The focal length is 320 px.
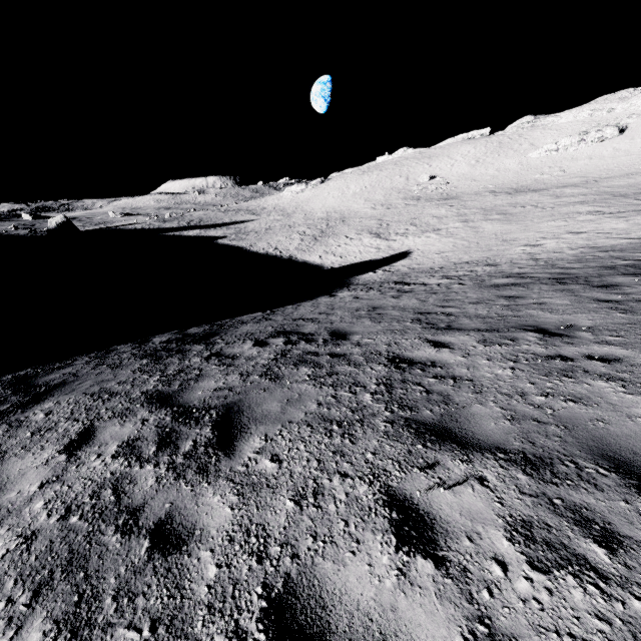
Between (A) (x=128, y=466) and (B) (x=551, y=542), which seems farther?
(A) (x=128, y=466)

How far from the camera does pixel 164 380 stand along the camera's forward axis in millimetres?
5957

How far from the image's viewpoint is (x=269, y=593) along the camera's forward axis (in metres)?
2.15

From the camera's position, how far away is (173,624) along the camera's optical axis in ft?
6.74

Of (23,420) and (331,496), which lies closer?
(331,496)

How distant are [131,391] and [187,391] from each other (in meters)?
1.09

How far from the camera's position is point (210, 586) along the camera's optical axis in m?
2.24

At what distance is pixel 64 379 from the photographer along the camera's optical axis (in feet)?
21.5

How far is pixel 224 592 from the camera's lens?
7.20ft

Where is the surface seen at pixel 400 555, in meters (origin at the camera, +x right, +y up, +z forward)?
(0.56, -1.65, 2.25)

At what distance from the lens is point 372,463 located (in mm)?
3098

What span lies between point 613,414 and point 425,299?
8.42 meters

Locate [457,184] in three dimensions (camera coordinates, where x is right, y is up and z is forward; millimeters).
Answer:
(24754, 24573, 58031)

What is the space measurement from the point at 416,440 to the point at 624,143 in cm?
7024

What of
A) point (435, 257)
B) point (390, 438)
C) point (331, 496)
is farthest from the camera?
point (435, 257)

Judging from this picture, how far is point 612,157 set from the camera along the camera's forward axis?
47438 mm

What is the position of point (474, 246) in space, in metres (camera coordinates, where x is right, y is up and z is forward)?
(13.06, 6.25, 27.22)

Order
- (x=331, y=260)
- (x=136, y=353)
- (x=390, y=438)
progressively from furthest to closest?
(x=331, y=260) → (x=136, y=353) → (x=390, y=438)

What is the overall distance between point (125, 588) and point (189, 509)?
68 centimetres

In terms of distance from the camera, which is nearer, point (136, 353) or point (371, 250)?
point (136, 353)

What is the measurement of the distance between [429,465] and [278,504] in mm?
1408

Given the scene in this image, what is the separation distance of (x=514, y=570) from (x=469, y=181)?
66.7m

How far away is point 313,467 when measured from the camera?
3.16 metres
